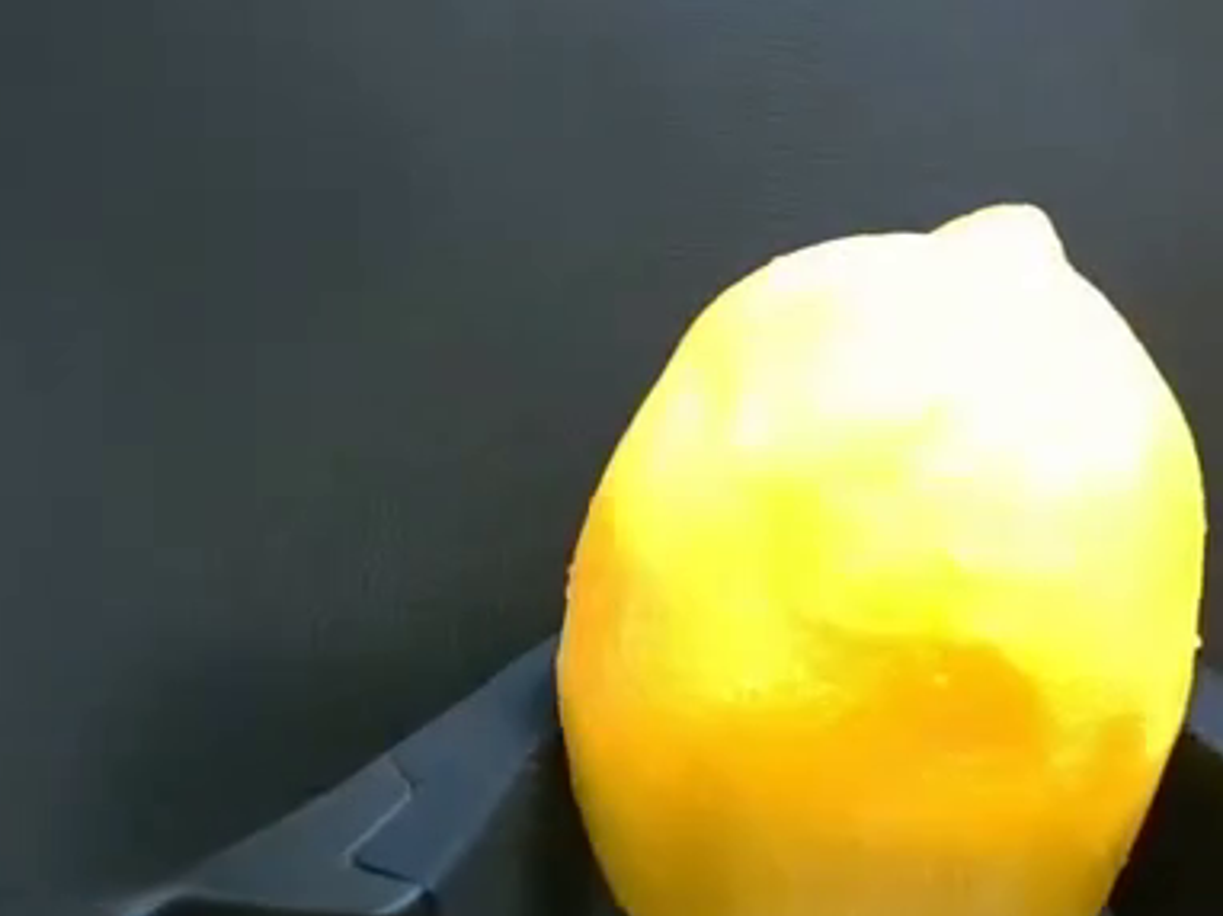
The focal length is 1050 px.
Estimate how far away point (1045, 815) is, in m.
0.07
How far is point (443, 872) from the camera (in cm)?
6.1
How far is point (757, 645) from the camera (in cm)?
7.1
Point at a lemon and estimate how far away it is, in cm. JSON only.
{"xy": [885, 626], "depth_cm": 6.9}
